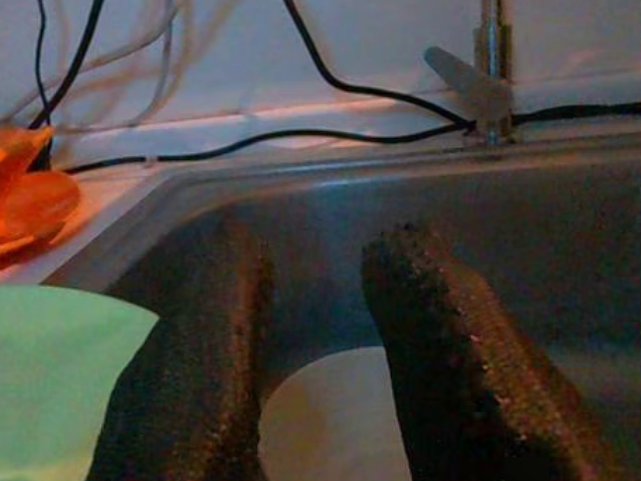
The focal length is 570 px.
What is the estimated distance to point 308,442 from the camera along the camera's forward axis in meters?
0.36

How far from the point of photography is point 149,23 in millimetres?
471

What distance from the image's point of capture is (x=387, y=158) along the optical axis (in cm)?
43.1

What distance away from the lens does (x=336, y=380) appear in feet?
1.25

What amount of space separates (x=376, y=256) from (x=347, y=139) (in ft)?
1.31

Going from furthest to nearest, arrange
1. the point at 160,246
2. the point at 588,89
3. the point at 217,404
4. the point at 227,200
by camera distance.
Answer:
1. the point at 588,89
2. the point at 227,200
3. the point at 160,246
4. the point at 217,404

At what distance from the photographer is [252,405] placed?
0.214 feet

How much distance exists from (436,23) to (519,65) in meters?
0.08

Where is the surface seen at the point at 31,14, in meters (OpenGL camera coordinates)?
(-0.261, 0.203, -0.473)

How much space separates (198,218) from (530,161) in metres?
0.24

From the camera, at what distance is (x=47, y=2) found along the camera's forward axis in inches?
18.43

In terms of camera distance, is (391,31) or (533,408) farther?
(391,31)

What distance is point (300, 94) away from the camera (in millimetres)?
490

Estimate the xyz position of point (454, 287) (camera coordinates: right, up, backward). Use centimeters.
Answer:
(1.8, -0.6, -7.6)

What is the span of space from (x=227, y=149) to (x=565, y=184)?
0.905 ft

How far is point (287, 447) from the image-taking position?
345mm

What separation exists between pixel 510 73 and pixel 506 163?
7.3 cm

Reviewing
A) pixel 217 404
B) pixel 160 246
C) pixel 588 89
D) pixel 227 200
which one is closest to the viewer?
pixel 217 404

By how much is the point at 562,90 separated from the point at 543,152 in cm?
9.1

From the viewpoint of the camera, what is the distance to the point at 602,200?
0.40 m

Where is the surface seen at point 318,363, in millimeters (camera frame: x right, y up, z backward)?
(-2, -83, -387)

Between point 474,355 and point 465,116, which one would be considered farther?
point 465,116

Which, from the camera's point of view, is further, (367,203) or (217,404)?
(367,203)
